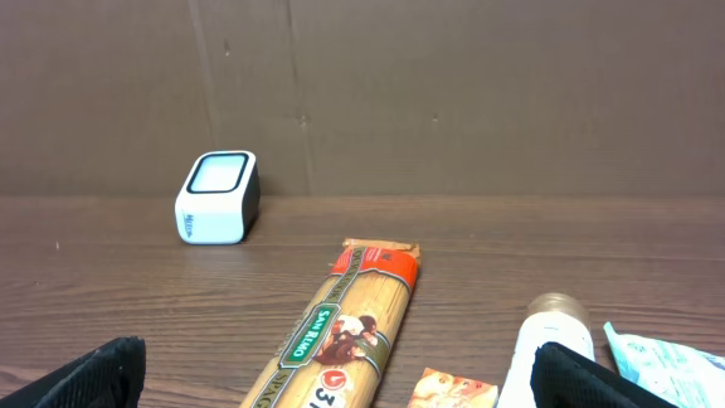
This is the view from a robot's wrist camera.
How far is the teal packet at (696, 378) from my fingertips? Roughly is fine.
Approx. 0.30 meters.
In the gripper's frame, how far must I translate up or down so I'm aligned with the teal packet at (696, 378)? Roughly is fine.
0.14 meters down.
